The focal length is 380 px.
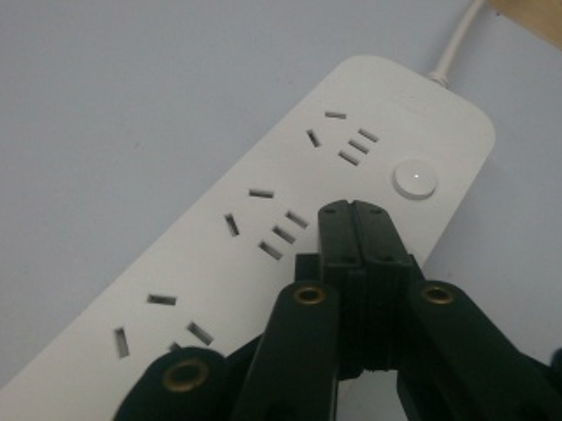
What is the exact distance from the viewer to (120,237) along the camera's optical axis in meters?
0.147

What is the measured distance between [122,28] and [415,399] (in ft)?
0.710

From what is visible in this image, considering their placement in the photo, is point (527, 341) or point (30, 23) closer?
point (527, 341)

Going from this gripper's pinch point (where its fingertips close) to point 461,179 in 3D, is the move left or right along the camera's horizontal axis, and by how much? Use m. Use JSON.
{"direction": "right", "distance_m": 0.044}

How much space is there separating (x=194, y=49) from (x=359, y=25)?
0.300ft

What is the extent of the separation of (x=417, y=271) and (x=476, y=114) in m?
0.089

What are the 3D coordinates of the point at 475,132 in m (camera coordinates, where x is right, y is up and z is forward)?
(0.070, 0.028, 0.134)

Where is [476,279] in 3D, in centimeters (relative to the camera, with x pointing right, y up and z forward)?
(7.5, -2.7, 14.1)

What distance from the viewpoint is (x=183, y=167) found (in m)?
0.163

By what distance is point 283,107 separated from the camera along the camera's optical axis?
0.590ft

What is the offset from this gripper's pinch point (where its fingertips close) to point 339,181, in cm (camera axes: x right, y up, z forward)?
(0.3, 1.6, 1.1)

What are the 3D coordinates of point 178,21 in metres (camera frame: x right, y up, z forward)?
(-0.055, 0.101, 0.208)

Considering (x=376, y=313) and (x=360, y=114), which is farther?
(x=360, y=114)

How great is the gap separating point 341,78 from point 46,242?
0.414 ft

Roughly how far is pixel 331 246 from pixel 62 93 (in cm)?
16.2

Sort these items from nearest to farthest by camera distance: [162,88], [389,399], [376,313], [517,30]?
1. [376,313]
2. [389,399]
3. [162,88]
4. [517,30]

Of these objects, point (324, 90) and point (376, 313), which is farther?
point (324, 90)

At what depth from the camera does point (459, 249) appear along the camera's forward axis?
14.7cm

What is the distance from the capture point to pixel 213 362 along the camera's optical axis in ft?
0.198

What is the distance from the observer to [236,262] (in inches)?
4.30

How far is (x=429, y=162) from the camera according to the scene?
0.127 meters

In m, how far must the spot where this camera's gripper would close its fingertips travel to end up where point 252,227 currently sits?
0.025

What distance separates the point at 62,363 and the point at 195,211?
0.167 feet

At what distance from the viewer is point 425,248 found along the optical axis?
112 millimetres

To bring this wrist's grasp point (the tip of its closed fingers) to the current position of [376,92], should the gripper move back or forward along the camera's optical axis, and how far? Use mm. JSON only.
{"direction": "forward", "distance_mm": 30}

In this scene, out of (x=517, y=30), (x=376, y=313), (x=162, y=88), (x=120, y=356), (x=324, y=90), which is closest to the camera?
(x=376, y=313)

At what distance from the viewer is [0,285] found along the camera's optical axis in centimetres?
13.8
